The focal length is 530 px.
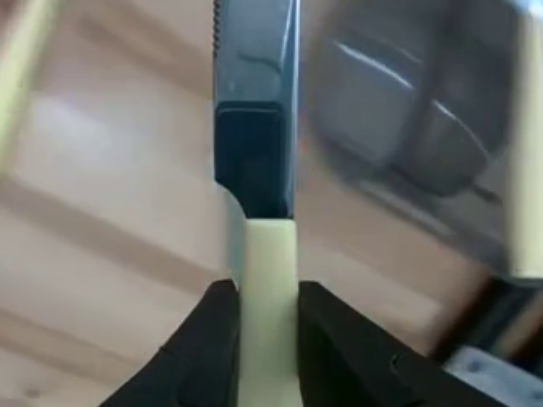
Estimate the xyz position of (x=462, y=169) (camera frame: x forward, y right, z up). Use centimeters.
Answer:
(30.2, 10.5, 1.9)

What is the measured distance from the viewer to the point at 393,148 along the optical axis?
11.45 inches

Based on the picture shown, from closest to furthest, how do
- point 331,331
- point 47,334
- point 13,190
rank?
point 331,331 < point 13,190 < point 47,334

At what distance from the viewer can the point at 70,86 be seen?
250 millimetres

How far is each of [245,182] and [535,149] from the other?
177 mm

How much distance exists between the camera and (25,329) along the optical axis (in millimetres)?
288

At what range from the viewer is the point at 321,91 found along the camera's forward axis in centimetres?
27.3

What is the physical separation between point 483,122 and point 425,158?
3.6cm

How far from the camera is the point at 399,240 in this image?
311 mm

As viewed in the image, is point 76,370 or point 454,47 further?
point 76,370

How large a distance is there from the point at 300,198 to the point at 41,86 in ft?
0.472

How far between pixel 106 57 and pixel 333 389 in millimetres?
214

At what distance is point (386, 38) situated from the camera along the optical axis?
0.269 metres

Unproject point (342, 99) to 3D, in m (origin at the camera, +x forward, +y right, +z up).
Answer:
(0.277, 0.036, 0.053)

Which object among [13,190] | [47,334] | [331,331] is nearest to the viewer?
[331,331]

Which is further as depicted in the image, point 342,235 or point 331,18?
point 342,235

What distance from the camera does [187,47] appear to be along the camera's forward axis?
0.254 m

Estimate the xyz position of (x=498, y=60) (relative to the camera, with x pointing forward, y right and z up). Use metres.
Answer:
(0.284, 0.116, 0.073)

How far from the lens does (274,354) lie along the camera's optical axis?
9.5cm

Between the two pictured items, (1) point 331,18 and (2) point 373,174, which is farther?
(2) point 373,174

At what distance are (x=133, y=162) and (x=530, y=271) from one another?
18.9cm

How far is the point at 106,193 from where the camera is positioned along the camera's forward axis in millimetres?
271

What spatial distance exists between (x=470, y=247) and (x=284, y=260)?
25.4cm
